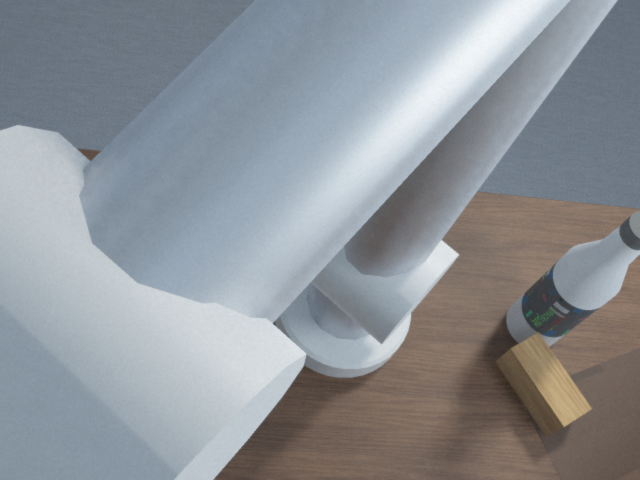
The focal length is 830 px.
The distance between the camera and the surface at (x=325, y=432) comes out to 81 centimetres.
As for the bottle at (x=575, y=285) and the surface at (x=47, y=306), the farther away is the bottle at (x=575, y=285).
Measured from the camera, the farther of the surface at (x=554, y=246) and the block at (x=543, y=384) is the surface at (x=554, y=246).
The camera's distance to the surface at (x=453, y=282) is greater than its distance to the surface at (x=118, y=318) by 69 centimetres.
